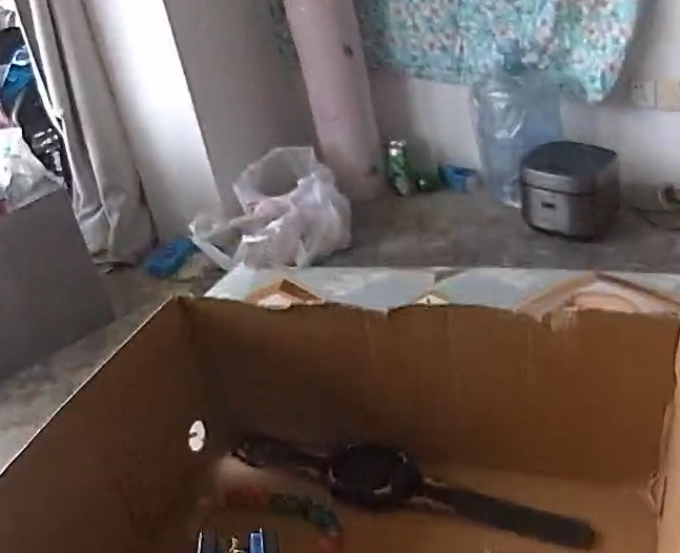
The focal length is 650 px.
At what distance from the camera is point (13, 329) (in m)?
1.471

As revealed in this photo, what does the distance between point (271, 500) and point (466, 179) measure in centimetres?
180.0

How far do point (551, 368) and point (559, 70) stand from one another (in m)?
1.746

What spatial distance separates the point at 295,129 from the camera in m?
2.163

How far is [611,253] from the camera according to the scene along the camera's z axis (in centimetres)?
157.5

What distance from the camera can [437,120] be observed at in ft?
6.833

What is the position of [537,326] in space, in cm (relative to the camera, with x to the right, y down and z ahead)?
(10.0, 2.2, 31.7)

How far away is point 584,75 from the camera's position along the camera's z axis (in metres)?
1.788

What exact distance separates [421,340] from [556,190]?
1378mm

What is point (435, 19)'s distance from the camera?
6.288 ft

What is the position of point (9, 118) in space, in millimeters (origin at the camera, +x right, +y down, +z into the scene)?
(-1023, -548, 1839)

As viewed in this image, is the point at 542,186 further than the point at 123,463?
Yes

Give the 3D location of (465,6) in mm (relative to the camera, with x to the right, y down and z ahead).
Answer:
(402, -843, 1863)

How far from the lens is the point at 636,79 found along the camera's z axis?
1772mm

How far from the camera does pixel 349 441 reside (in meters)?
0.392

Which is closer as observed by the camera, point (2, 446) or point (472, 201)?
point (2, 446)

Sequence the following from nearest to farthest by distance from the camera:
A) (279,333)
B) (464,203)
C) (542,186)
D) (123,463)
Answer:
(123,463) → (279,333) → (542,186) → (464,203)

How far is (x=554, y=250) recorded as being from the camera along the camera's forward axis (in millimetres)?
1624

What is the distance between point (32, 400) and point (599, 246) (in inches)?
58.18

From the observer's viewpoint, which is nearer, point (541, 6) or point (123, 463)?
point (123, 463)

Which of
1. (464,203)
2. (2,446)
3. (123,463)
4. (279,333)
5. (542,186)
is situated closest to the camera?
(123,463)

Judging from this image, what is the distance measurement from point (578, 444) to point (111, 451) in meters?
0.257

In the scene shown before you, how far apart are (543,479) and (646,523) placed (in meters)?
0.068
